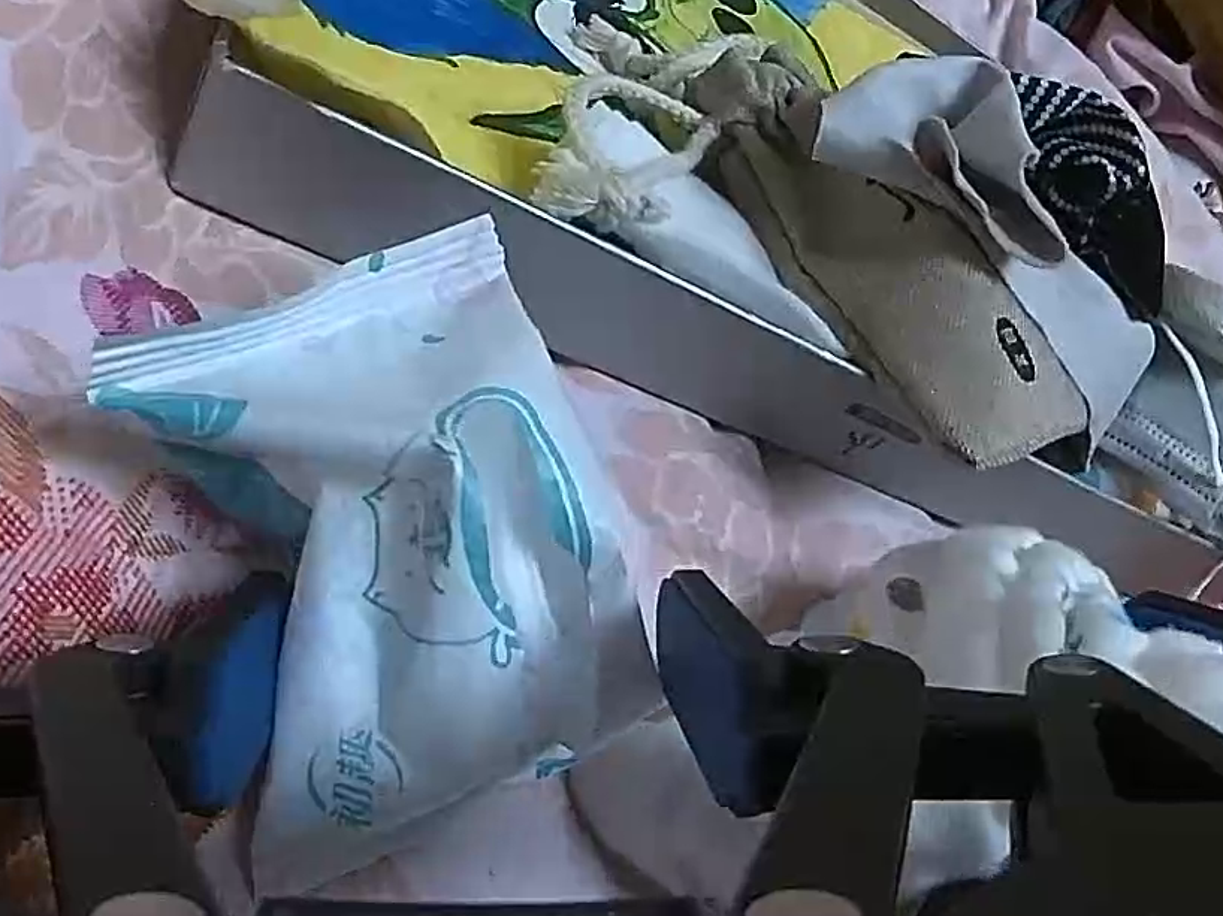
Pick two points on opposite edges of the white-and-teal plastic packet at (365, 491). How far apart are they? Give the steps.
Actual size ≈ 7.0 cm
Endpoints: (300, 296), (470, 800)
Size in the image = √((470 − 300)² + (800 − 296)²) = 532 px
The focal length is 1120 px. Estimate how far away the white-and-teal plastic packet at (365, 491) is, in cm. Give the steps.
Distance = focal length × actual size ÷ size in the image = 1120 × 7.0 ÷ 532 = 14.7 cm
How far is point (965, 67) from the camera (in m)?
0.259
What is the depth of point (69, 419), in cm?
16.3
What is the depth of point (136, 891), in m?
0.061
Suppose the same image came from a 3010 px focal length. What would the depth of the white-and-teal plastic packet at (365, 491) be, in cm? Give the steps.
Distance = focal length × actual size ÷ size in the image = 3010 × 7.0 ÷ 532 = 39.6 cm
